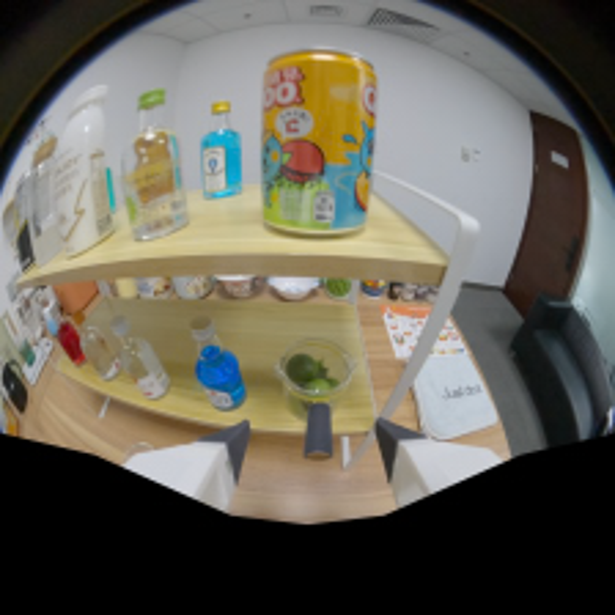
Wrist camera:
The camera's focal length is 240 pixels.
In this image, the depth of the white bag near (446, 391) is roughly 15 in.
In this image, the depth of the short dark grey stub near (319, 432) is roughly 6 in.
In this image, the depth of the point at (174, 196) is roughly 4 in.
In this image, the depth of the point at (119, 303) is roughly 13 in.
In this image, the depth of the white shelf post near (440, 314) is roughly 4 in.
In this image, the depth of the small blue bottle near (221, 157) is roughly 6 in.
